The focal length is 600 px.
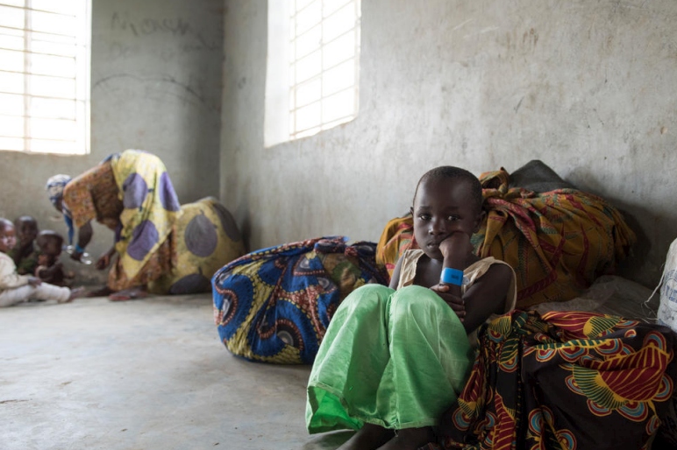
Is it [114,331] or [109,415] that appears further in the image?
[114,331]

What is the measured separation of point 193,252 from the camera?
194 inches

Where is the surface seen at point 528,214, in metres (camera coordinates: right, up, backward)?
(0.66, 0.03, -2.05)

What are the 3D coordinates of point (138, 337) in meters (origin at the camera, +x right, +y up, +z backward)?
(-1.06, -0.60, -3.23)

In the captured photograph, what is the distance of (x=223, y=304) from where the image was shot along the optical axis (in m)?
2.76

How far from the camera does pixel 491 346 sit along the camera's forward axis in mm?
1492

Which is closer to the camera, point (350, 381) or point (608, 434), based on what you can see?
point (608, 434)

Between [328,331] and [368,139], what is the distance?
223 cm

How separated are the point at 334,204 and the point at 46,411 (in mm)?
2469

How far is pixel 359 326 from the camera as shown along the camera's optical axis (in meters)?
1.56

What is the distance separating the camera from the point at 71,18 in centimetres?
589

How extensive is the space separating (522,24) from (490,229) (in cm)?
109

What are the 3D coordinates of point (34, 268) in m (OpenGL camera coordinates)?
(-2.54, -0.37, -5.15)

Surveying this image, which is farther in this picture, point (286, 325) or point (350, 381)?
point (286, 325)

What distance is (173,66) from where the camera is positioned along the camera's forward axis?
6034 millimetres

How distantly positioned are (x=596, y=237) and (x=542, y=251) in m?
0.19

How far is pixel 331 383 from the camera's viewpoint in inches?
60.2

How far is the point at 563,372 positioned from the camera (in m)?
1.36

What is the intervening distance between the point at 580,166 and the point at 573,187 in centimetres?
9

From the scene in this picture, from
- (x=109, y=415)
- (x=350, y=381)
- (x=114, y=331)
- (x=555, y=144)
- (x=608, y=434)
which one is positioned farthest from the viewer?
(x=114, y=331)

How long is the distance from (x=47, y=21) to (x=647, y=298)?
578 centimetres

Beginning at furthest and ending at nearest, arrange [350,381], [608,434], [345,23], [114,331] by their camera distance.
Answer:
[345,23] → [114,331] → [350,381] → [608,434]

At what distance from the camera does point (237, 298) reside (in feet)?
8.92
